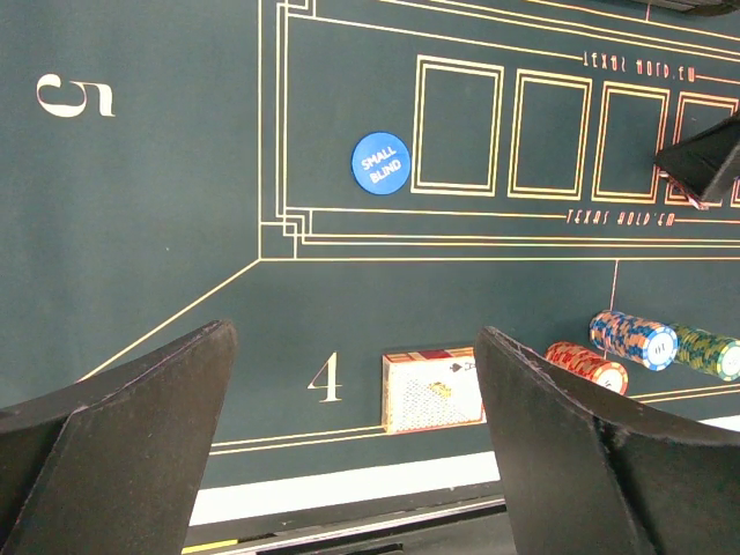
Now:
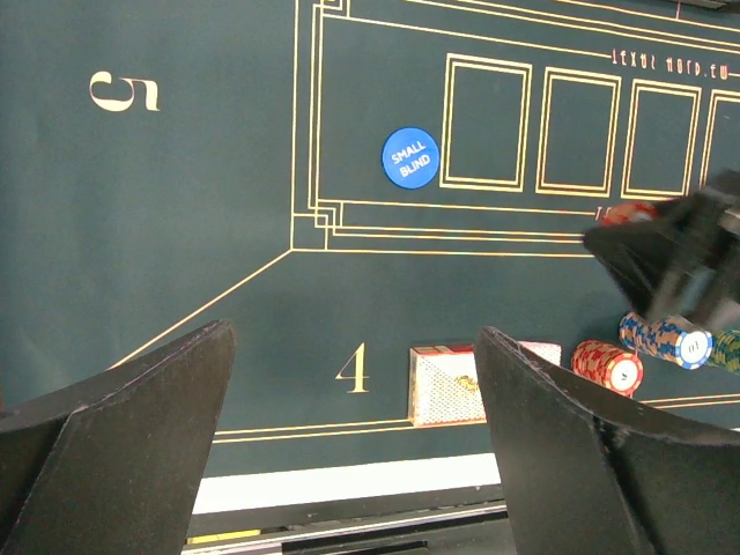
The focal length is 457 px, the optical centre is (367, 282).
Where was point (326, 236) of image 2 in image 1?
[295, 245]
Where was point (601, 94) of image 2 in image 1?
[572, 96]
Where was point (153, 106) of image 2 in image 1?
[107, 112]
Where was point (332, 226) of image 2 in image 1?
[301, 234]
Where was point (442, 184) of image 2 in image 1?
[413, 189]
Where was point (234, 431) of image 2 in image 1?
hidden
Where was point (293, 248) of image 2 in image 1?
[261, 257]
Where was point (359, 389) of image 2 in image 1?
[331, 397]
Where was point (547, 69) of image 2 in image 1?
[518, 72]
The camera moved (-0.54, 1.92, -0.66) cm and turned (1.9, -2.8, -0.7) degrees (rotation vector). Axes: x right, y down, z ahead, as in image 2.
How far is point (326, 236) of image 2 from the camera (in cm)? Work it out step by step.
Match in image 1: (295, 245)
Lens distortion: small
Without the rotation = (295, 245) rotated by (-1.9, 2.8, 0.7) degrees = (318, 260)
Parallax in y = 260 - 236 = 24 px
Pixels from centre = 260 - 282 = -22 px
Depth = (focal length * move down - pixels from centre * move ahead) / parallax = (457 * 1.92 - (-22) * (-0.66)) / 24 = (877.44 - 14.52) / 24 = 862.92 / 24 = 36.0 cm
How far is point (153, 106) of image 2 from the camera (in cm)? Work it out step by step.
Match in image 1: (107, 112)
Lens distortion: small
Without the rotation = (107, 112) rotated by (-1.9, 2.8, 0.7) degrees = (140, 130)
Parallax in y = 130 - 106 = 24 px
Pixels from centre = 130 - 282 = -152 px
Depth = (focal length * move down - pixels from centre * move ahead) / parallax = (457 * 1.92 - (-152) * (-0.66)) / 24 = (877.44 - 100.32) / 24 = 777.12 / 24 = 32.4 cm
